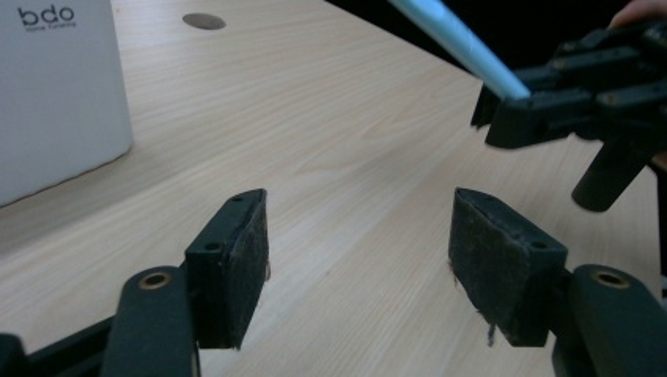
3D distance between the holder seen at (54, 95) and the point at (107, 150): 1.9 in
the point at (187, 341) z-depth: 2.0 in
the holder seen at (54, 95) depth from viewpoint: 6.6 in
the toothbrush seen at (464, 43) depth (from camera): 4.9 in
